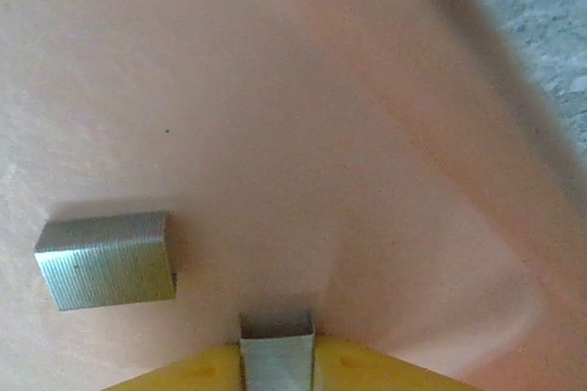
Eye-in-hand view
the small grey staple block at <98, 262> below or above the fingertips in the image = Above
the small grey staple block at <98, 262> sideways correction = Left: 1 inch
